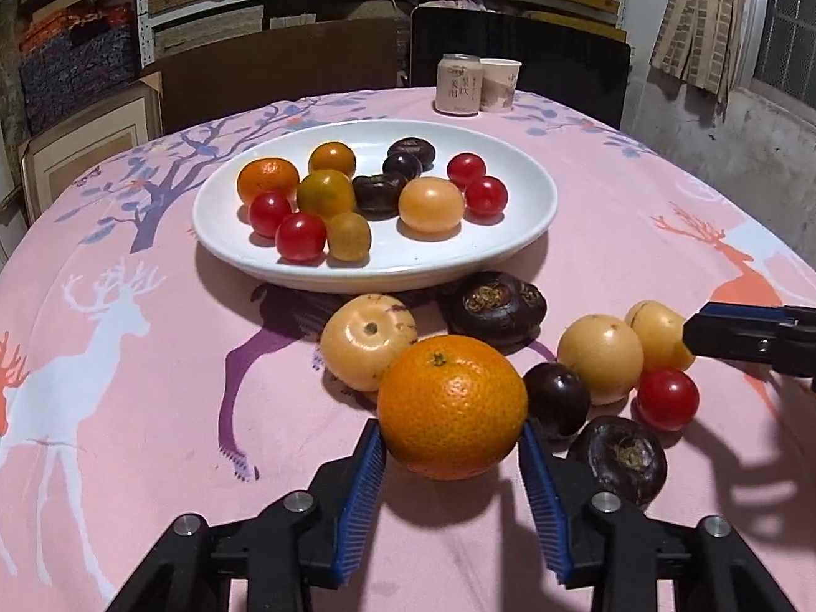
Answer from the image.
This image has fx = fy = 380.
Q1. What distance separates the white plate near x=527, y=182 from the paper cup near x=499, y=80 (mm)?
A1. 327

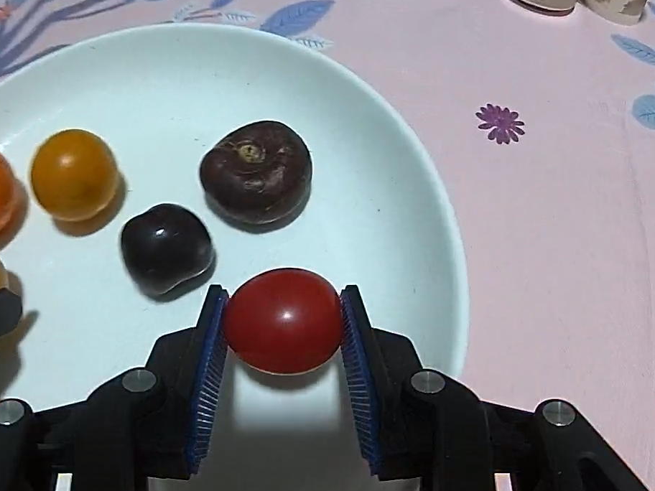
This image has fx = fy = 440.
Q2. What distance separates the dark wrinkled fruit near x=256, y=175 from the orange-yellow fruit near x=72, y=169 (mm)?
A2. 71

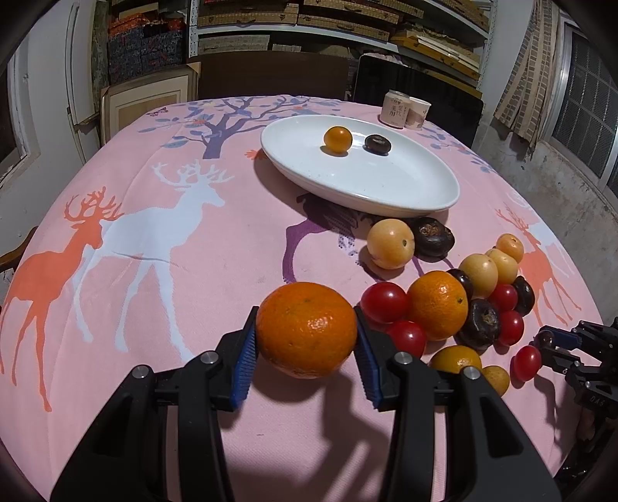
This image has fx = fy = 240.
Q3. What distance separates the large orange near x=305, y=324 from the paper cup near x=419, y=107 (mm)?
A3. 612

